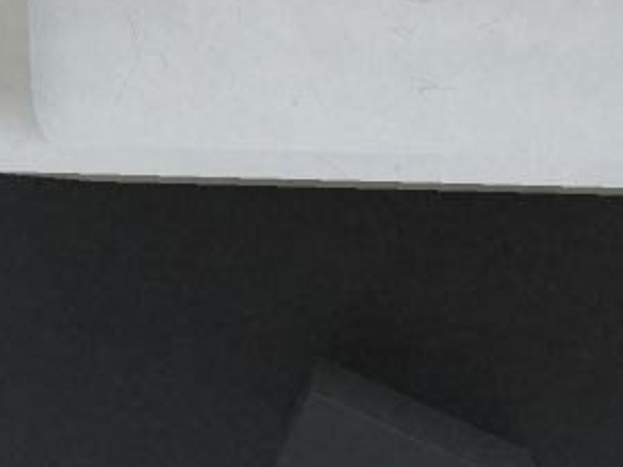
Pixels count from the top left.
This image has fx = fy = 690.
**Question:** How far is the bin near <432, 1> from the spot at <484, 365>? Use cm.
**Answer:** 11.3 cm

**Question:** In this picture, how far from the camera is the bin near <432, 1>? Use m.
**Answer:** 0.213 m

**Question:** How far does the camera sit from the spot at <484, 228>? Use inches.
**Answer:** 8.6 in

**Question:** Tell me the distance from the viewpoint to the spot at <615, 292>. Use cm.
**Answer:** 21.6 cm

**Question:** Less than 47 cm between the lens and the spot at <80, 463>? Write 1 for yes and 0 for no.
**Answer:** 1

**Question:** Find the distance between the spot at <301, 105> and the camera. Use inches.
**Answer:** 8.5 in

